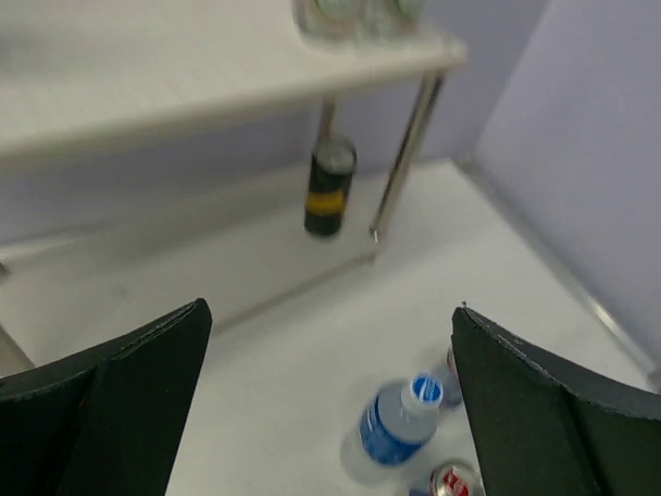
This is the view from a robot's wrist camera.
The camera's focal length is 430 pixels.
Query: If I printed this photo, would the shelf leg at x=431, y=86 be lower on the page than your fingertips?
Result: no
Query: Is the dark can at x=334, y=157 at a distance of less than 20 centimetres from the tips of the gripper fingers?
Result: no
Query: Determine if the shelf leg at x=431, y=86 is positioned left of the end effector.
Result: no
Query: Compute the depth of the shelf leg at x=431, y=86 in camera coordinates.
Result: 45.5 centimetres
